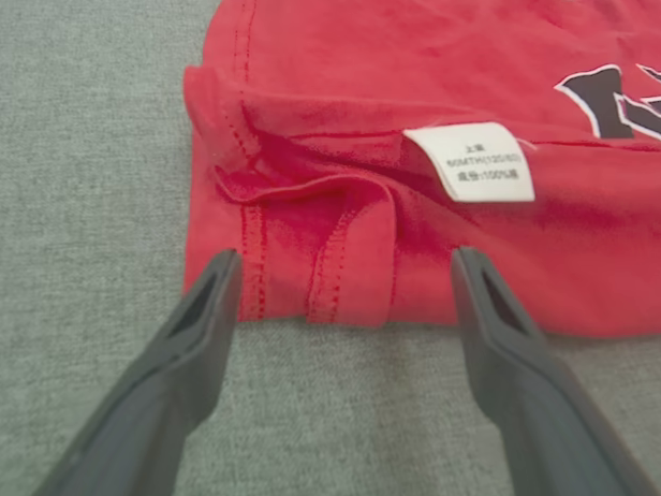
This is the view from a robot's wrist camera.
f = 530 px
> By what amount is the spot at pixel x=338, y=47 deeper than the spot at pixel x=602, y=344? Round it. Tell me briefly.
2 in behind.
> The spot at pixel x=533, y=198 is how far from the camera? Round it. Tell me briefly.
Depth: 6 in.
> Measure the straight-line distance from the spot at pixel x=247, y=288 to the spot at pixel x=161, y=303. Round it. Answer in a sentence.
It's about 1 in.
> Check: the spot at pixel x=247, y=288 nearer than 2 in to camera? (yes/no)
no
